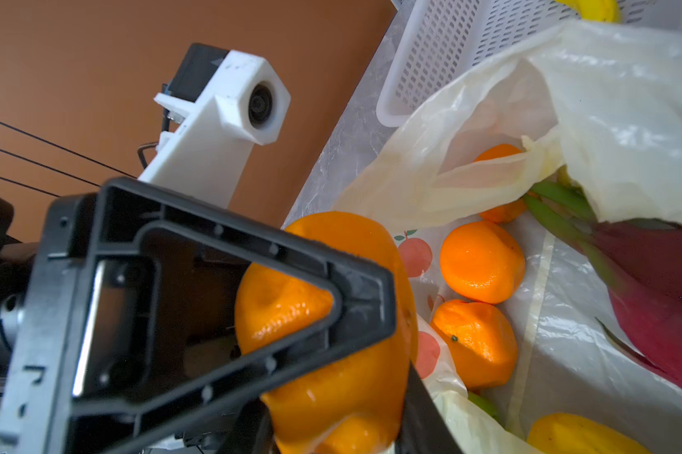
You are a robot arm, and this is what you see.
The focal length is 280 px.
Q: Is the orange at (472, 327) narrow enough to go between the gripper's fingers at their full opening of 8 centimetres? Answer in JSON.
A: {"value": true}
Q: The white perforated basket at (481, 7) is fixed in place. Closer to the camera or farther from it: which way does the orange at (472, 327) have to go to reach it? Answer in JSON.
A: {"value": "farther"}
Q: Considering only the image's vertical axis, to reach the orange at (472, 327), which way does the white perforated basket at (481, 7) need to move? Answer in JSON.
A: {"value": "down"}
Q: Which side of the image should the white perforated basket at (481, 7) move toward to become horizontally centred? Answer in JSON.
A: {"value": "left"}
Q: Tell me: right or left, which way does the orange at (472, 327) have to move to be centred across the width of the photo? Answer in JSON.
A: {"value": "left"}
